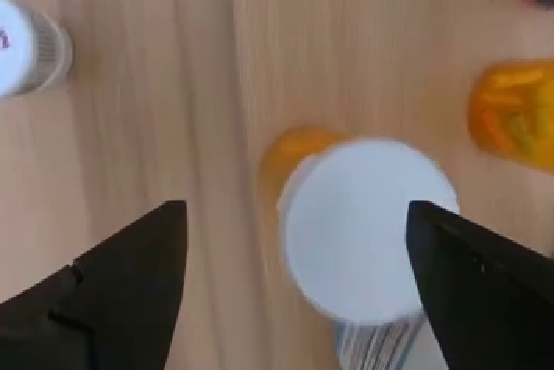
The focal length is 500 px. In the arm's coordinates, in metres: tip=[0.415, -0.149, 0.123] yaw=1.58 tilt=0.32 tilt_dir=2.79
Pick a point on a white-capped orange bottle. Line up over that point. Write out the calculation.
White-capped orange bottle: pixel (350, 231)
Spot straight below the gripper: (296, 208)
Offset right in the picture ≈ 0.013 m
Offset up in the picture ≈ -0.006 m
Picture right, in the arm's axes = (cos(yaw), sin(yaw)) = (cos(1.58), sin(1.58)) = (-0.009, 1.000)
Picture up, in the arm's axes = (-sin(yaw), cos(yaw)) = (-1.000, -0.009)
Move = offset right * picture right + offset up * picture up = 0.013 * (-0.009, 1.000) + (-0.006) * (-1.000, -0.009) = (0.006, 0.013) m
New position = tip + move = (0.415, -0.149) + (0.006, 0.013) = (0.421, -0.136) m
Distance to move = sqrt(0.006^2 + 0.013^2) = 0.014 m
Lined up already (within 0.02 m)? 0.014 < 0.02, so yes
